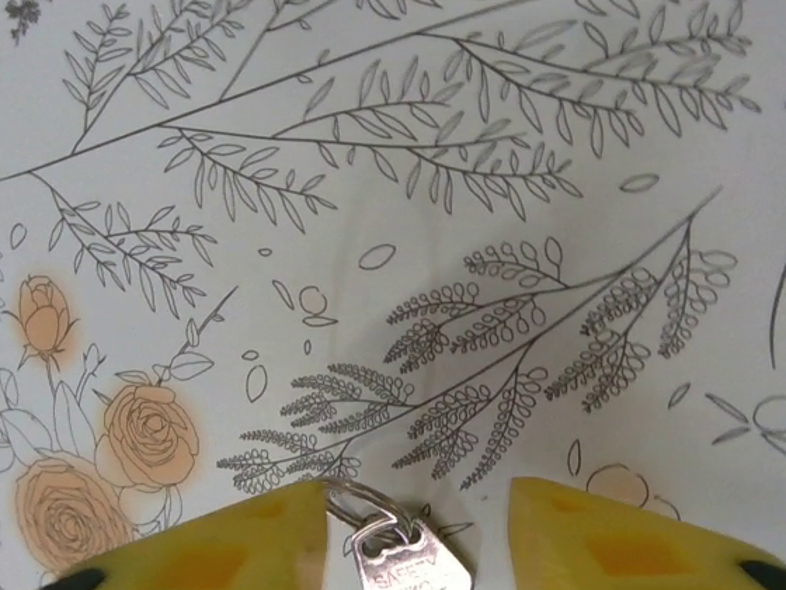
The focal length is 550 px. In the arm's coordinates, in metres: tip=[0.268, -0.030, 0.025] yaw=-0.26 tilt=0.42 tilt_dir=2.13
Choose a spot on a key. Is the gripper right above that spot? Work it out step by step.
Key: pixel (410, 580)
Going straight down, the gripper lands at: (441, 464)
Offset right in the picture ≈ -0.006 m
Offset up in the picture ≈ -0.027 m
Picture right, in the arm's axes = (cos(yaw), sin(yaw)) = (cos(-0.26), sin(-0.26)) = (0.966, -0.257)
Picture up, in the arm's axes = (-sin(yaw), cos(yaw)) = (0.257, 0.966)
Move = offset right · picture right + offset up · picture up = -0.006 · (0.966, -0.257) + (-0.027) · (0.257, 0.966) = (-0.013, -0.025) m
Target = tip + move = (0.268, -0.030) + (-0.013, -0.025) = (0.255, -0.055) m
Length of the move = √((-0.013)² + (-0.025)²) = 0.028 m
Lined up (within 0.02 m)? 0.028 ≥ 0.02, so no
